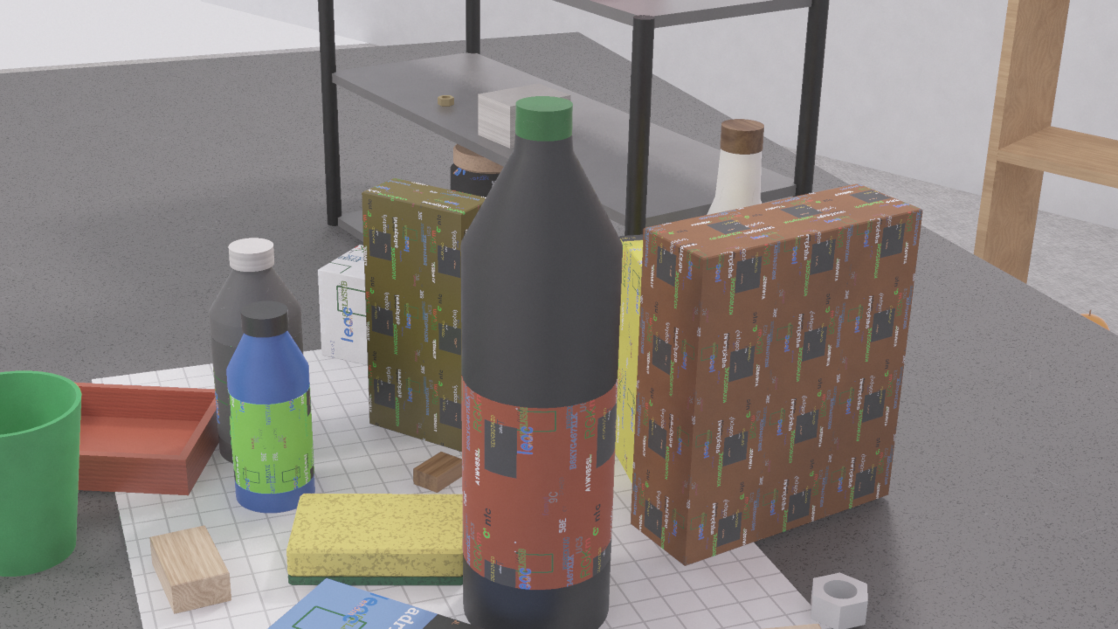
Q: What depth does the camera see the nut @ (838,601) at? Report lengths in millimeters. Return JSON.
A: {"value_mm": 898}
Q: What's the as-the-crow-flies distance from the bottle @ (270,412) to the nut @ (838,601)? Report lengths in millimeters. Return JSON.
A: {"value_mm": 376}
Q: Checking: how far is the block @ (438,472) from my camera right now? Report lengths in millimeters. Return JSON.
A: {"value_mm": 1041}
Q: Give the depth of the bottle @ (270,412) relative to the camera. Report lengths in millimeters. Return JSON.
A: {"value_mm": 981}
Q: Work out how far the tray @ (147,433) is from the camera's viewpoint. Report lengths in millimeters. Return JSON.
A: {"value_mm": 1103}
Q: Which sits closer to the camera, the spot at (10,138) or the spot at (536,441), in this frame? Return JSON.
A: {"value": "spot at (536,441)"}
